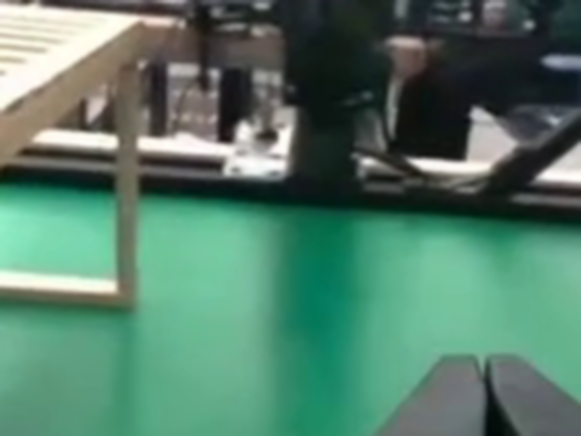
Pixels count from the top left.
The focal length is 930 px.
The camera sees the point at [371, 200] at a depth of 76.9cm.
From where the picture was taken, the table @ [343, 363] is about 50.9cm away.
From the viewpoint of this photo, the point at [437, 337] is 54.4cm away.
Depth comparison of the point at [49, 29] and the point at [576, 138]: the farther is the point at [576, 138].
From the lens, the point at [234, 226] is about 71.3cm away.
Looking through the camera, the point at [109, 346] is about 51.7cm away.
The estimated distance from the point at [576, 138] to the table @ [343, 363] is 35.6cm.
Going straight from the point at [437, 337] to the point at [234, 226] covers 22.1cm.
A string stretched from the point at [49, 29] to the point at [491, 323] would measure 30.4cm.
